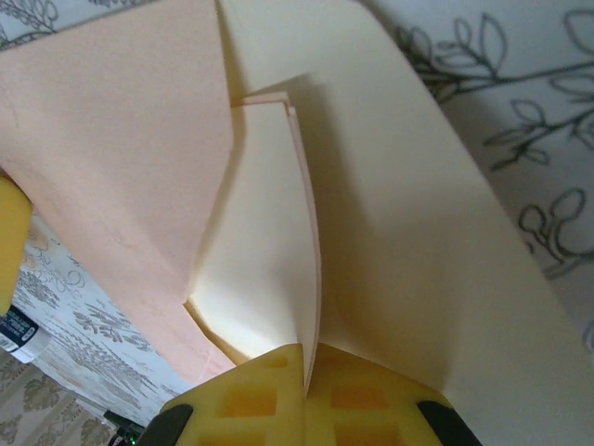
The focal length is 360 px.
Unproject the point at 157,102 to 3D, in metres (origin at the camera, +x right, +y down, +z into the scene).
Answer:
(-0.025, -0.021, 0.063)

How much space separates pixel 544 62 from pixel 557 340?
0.149 ft

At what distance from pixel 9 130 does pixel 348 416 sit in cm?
10.3

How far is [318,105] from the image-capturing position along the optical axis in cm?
5.0

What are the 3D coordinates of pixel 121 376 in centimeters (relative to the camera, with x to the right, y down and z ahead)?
(-13.8, 11.9, 27.8)

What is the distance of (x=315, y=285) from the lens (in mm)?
77

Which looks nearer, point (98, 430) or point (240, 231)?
point (240, 231)

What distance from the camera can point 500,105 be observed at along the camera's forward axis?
0.130 ft

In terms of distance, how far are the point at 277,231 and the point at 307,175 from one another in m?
0.02

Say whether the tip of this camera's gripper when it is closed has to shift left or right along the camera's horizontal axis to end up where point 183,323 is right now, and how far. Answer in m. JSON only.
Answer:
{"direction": "left", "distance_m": 0.042}

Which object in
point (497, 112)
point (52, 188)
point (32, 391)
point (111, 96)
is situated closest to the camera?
point (497, 112)

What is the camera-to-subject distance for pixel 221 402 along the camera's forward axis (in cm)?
6.4

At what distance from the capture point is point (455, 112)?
0.04 metres

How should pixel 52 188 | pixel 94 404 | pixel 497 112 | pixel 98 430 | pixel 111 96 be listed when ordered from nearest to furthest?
pixel 497 112
pixel 111 96
pixel 52 188
pixel 94 404
pixel 98 430

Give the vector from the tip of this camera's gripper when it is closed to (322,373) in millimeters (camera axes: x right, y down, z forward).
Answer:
(3, -5, -20)

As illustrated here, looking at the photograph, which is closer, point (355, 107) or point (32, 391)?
point (355, 107)

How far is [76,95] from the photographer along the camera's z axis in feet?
0.23

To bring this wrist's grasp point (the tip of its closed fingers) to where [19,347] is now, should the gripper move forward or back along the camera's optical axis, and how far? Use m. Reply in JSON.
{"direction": "forward", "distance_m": 0.186}

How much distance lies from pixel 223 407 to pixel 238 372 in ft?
0.04

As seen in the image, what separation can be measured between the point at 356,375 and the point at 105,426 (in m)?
0.87

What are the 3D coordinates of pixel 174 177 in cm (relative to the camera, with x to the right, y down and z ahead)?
(-2.6, -0.9, 7.4)

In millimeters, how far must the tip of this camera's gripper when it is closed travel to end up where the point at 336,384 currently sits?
24

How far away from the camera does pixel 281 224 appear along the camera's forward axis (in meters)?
0.07

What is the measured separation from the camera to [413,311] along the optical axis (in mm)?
69

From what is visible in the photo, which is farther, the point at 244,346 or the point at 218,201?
the point at 244,346

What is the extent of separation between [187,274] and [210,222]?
0.090 ft

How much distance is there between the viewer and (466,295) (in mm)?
61
